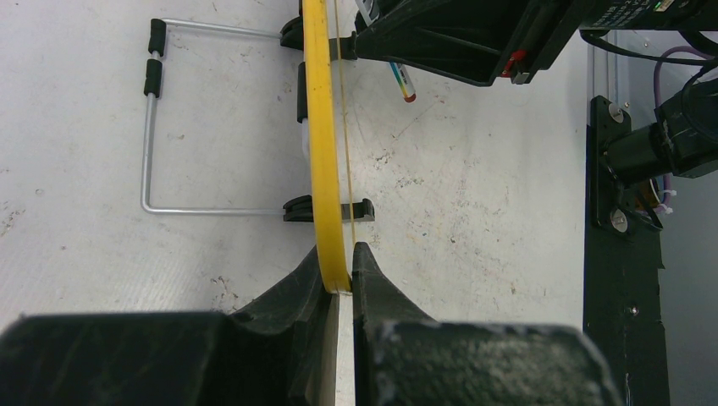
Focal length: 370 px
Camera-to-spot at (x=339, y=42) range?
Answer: 13.1 inches.
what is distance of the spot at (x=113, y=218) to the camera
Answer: 9.5 inches.
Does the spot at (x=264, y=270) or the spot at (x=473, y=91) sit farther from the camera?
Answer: The spot at (x=473, y=91).
